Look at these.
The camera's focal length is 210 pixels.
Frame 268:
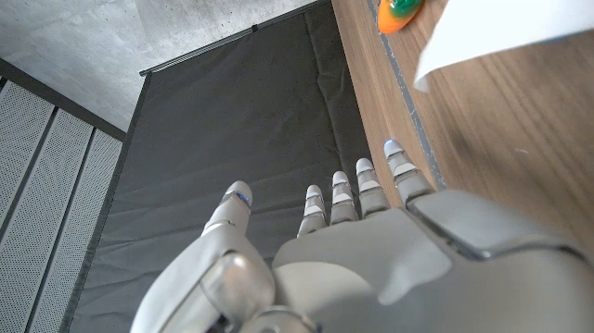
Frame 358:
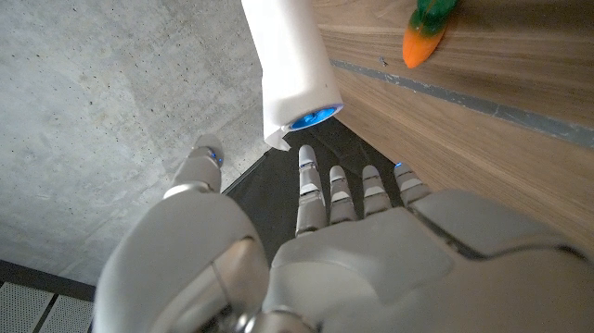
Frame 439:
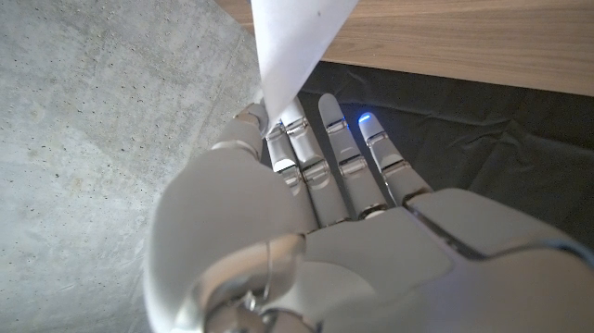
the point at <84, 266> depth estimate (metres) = 0.752
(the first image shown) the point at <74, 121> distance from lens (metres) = 1.025
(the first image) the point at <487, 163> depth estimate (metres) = 0.158
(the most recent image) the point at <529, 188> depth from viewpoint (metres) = 0.294
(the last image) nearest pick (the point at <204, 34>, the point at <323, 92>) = point at <323, 92>
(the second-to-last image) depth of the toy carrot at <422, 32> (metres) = 0.213
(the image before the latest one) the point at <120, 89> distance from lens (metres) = 0.748
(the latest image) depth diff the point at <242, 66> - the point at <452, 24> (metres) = 0.525
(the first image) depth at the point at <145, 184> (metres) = 0.621
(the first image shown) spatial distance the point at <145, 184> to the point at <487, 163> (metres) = 0.763
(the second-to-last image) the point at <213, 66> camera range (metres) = 0.814
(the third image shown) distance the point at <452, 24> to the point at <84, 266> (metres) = 1.216
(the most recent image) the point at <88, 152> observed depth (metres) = 0.674
